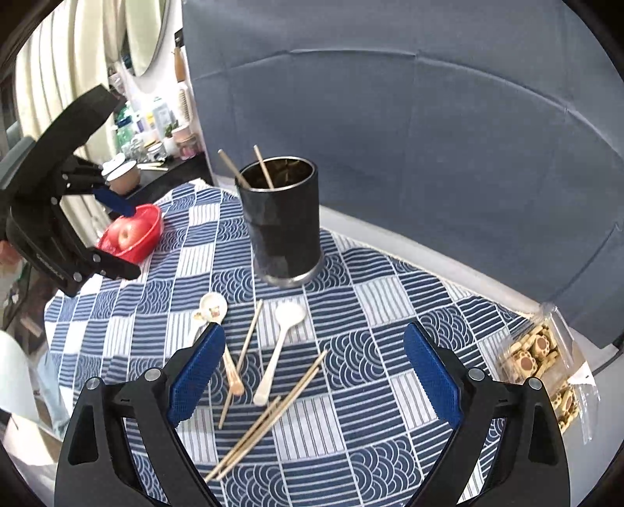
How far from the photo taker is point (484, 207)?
27.2 cm

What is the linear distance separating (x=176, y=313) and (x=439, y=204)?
1.435ft

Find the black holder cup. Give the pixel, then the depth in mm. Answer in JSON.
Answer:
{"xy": [283, 218], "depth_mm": 278}

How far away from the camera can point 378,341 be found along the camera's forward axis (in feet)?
0.952

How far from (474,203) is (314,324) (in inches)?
11.19

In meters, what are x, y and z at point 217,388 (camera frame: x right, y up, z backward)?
(-0.116, -0.160, -0.250)

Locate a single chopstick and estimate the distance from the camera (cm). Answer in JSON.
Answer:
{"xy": [248, 336], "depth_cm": 29.9}

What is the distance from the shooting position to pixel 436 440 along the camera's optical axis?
190 millimetres

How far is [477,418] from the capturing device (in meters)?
0.046

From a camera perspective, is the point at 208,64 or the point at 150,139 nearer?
the point at 208,64

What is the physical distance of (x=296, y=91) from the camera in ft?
1.104

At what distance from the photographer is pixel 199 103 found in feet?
1.639

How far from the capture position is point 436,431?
198mm

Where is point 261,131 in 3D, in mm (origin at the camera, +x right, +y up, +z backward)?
(-105, 267, -445)

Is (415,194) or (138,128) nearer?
(415,194)

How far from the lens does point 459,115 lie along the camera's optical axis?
0.218 meters

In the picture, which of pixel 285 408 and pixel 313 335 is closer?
pixel 285 408

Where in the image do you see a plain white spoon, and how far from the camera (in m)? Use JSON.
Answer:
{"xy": [279, 343], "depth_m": 0.290}

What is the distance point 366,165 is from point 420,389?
334 millimetres

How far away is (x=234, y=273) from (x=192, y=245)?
0.431 feet
